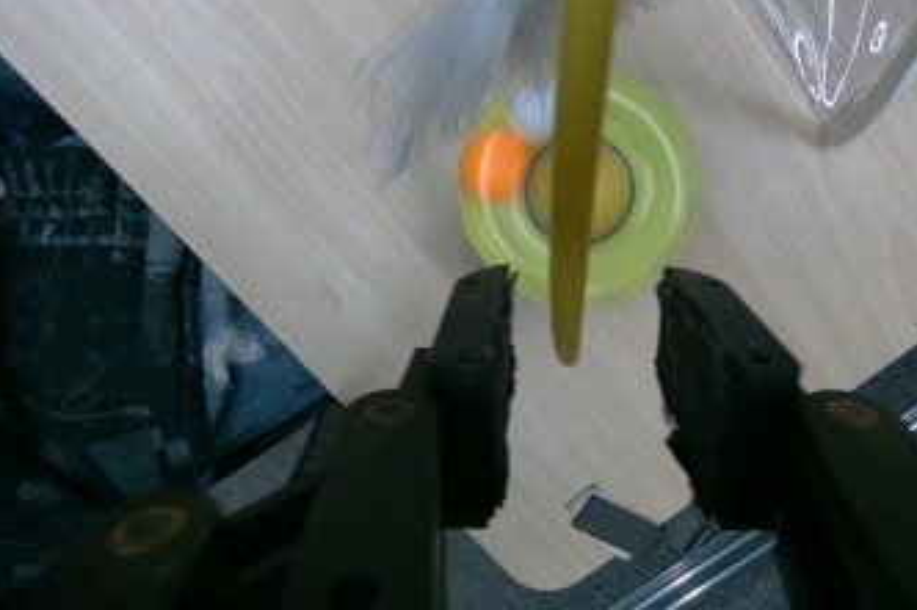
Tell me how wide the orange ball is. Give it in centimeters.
about 2.2cm
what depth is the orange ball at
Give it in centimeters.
about 20.5cm
